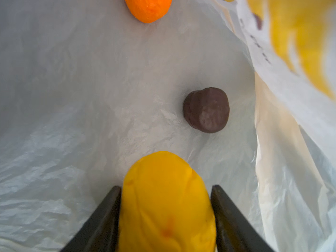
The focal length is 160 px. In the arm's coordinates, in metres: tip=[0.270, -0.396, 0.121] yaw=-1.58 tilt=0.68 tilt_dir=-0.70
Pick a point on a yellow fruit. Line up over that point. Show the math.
Yellow fruit: pixel (165, 214)
Where the gripper would land: (164, 200)
Error right in the image ~ -0.010 m
Error up in the image ~ 0.006 m, after correcting for the viewing angle (in raw pixels, the point is below the landing spot)
Image right, in the arm's axes = (cos(yaw), sin(yaw)) = (cos(-1.58), sin(-1.58)) = (-0.009, -1.000)
Image up, in the arm's axes = (-sin(yaw), cos(yaw)) = (1.000, -0.009)
Move = error right * image right + error up * image up = -0.010 * (-0.009, -1.000) + 0.006 * (1.000, -0.009) = (0.006, 0.010) m
New position = tip + move = (0.270, -0.396) + (0.006, 0.010) = (0.276, -0.386) m
Length of the move = sqrt(0.006**2 + 0.010**2) = 0.012 m
Already lined up (within 0.02 m)? 0.012 < 0.02, so yes
